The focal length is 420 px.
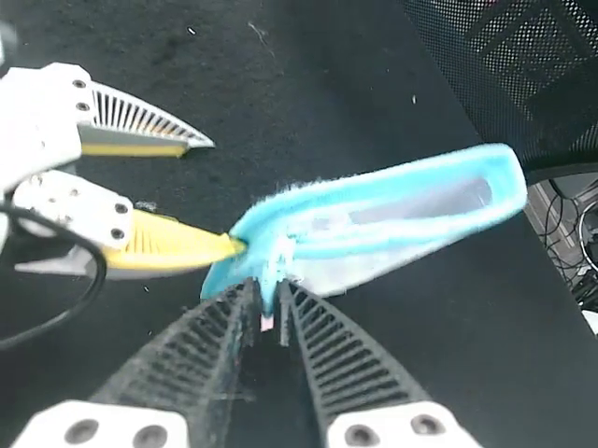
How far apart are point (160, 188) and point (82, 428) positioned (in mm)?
300

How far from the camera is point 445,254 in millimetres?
438

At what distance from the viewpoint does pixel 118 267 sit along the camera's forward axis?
0.162 metres

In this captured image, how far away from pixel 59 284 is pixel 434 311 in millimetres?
328

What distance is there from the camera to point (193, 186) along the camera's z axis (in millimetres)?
369

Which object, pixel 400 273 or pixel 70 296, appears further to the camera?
pixel 400 273

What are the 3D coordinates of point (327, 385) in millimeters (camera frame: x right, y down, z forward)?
(7, 35, 90)

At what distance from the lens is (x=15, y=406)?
11.13 inches

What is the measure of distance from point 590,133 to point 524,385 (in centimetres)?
27.0

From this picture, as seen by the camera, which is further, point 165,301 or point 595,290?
point 595,290

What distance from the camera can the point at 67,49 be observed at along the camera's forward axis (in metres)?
0.369

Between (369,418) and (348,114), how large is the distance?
15.94 inches

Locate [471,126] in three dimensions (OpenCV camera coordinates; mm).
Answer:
(211, -110, 505)

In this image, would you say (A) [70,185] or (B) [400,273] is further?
(B) [400,273]

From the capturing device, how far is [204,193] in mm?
371

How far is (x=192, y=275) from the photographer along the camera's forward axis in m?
0.347

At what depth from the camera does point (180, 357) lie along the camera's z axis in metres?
0.097
